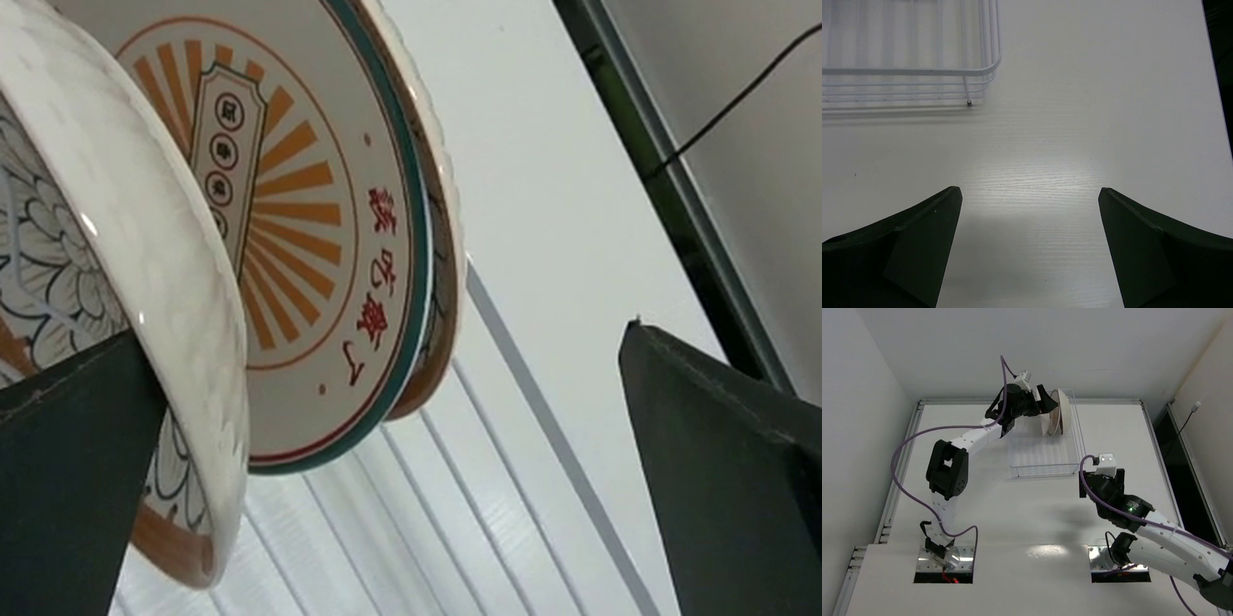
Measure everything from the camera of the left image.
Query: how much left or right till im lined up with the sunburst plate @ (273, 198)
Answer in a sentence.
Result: The lateral offset of the sunburst plate @ (273, 198) from the gripper fingertips is 4.1 cm left.
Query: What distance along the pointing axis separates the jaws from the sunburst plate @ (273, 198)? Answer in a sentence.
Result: The remaining forward travel before the fingers are even with the sunburst plate @ (273, 198) is 8.7 cm.
